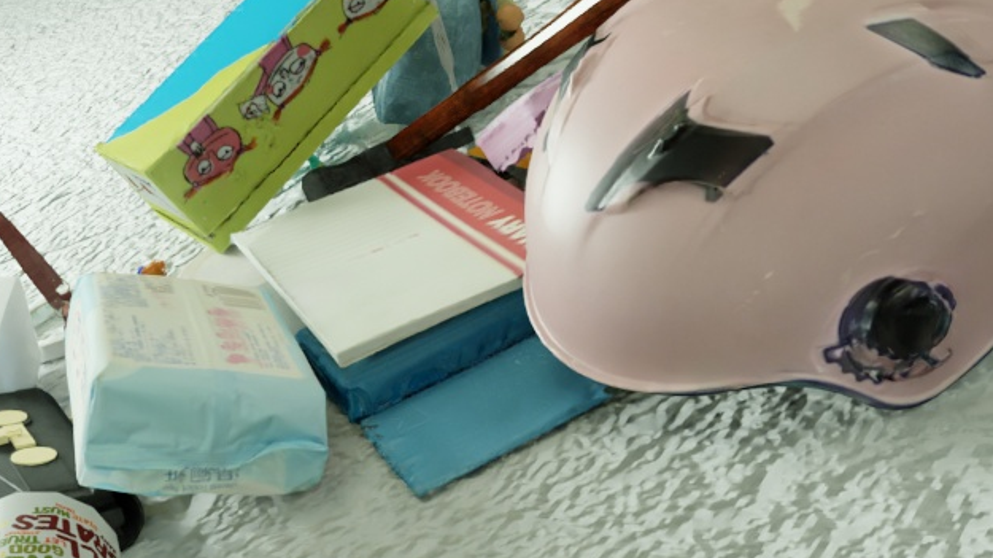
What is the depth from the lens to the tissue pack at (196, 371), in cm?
72.2
